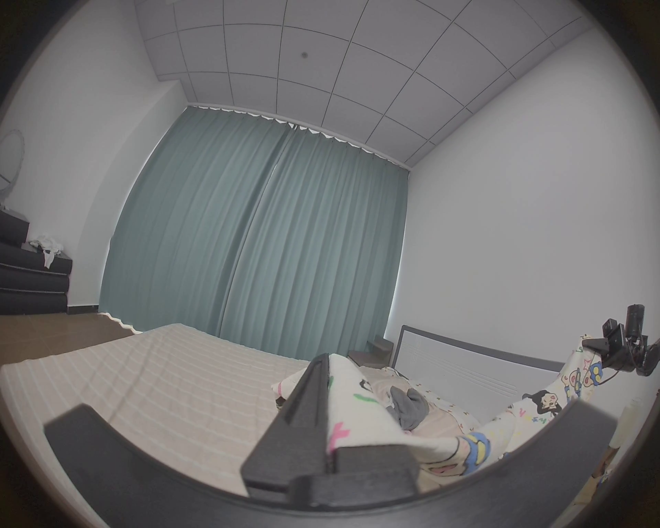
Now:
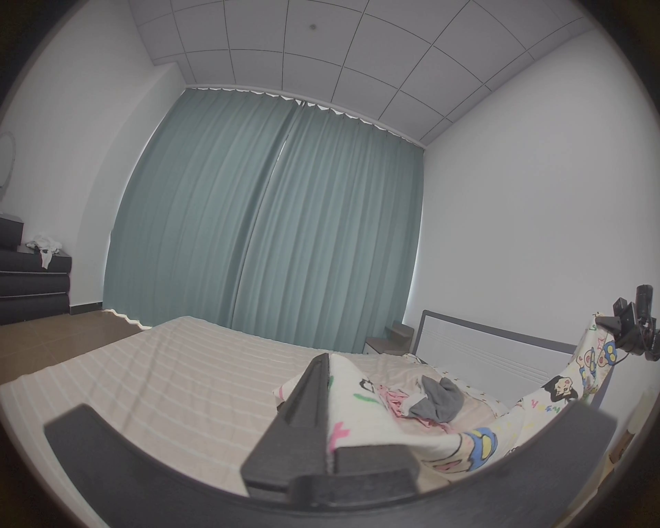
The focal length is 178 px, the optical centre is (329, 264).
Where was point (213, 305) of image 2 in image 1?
[203, 314]
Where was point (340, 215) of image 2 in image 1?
[324, 234]
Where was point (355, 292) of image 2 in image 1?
[337, 307]
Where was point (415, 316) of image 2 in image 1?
[395, 331]
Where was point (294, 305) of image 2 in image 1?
[279, 318]
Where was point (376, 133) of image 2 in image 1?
[363, 156]
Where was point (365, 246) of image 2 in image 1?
[348, 264]
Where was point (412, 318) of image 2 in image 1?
[393, 333]
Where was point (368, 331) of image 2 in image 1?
[350, 344]
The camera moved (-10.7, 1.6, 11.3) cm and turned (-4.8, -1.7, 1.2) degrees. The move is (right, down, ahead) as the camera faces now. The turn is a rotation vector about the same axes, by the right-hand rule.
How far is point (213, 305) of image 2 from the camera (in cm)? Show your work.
Match in image 1: (203, 314)
Lens distortion: too large to triangulate
Depth by eye ≈ 139.1 cm
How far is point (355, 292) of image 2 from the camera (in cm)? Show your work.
Match in image 1: (337, 307)
Lens distortion: small
With the camera's turn undone = (337, 307) rotated by (4.8, 1.7, -1.2) degrees = (343, 291)
Parallax in x = 343 - 355 = -12 px
Pixels from centre = 343 - 329 = 14 px
Depth = (focal length × move right - pixels from centre × move ahead) / parallax = (178 × (-10.7) - 14 × 11.3) / (-12) = (-1904.6 - 158.2) / (-12) = -2062.8 / (-12) = 171.9 cm
